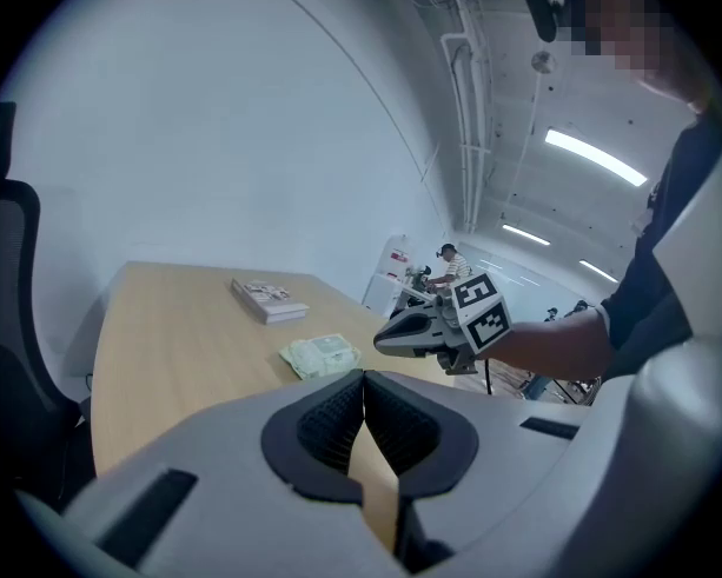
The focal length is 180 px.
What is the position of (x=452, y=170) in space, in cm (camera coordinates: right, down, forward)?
(170.1, -219.0, 268.1)

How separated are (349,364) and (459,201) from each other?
4511 millimetres

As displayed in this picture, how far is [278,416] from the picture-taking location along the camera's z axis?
5.2 cm

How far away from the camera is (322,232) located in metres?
1.119

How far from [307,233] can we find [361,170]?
0.626m

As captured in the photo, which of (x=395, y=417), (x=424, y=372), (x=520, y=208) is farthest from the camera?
(x=520, y=208)

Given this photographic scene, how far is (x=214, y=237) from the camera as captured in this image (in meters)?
0.627

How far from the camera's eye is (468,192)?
8.873 feet

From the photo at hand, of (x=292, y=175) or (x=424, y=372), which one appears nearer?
(x=424, y=372)

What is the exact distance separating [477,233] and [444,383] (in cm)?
483.1

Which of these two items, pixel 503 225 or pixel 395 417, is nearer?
pixel 395 417

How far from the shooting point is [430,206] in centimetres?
249.3

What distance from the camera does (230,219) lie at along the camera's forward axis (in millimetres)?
649

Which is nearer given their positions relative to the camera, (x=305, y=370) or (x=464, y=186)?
(x=305, y=370)

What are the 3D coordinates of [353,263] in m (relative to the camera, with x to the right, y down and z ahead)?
(-0.063, -0.230, 1.559)

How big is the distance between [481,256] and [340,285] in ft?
13.708

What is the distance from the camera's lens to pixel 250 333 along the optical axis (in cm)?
41.3

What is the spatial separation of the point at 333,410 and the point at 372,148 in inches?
60.29

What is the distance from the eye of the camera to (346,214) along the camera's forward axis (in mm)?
1234

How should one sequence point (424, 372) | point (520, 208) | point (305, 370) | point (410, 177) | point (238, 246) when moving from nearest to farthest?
point (305, 370) < point (424, 372) < point (238, 246) < point (410, 177) < point (520, 208)

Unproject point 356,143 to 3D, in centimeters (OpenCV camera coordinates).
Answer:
(-3.3, -98.2, 98.6)

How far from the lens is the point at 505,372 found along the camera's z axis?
258.6 cm

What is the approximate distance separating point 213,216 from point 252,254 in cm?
26.8
